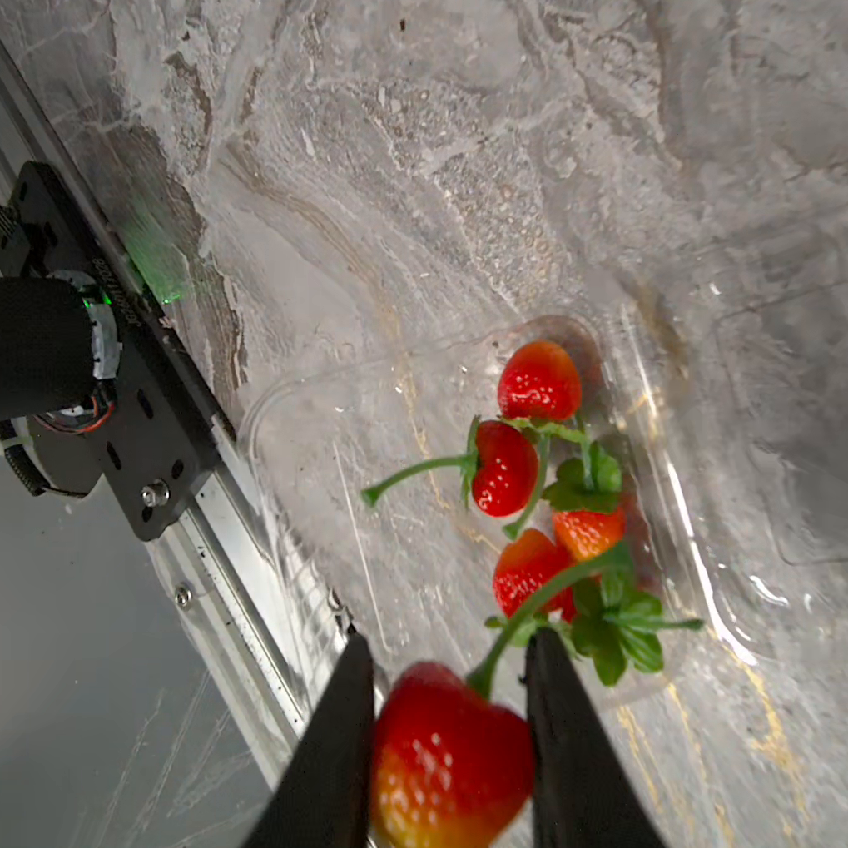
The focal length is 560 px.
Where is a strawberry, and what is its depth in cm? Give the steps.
Pixel: (448, 761)
Endpoints: (373, 727), (513, 822)
Apparent size = √((513 − 373)² + (822 − 727)²) = 169 px
True size ≈ 2.2 cm
Distance = focal length × true size ÷ apparent size = 560 × 2.2 ÷ 169 = 7.3 cm
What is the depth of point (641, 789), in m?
0.18
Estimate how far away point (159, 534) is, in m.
0.28
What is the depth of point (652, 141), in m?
0.16
